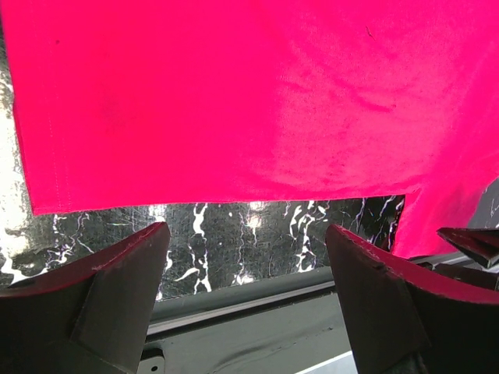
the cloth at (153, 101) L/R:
left
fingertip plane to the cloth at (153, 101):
10.5 cm
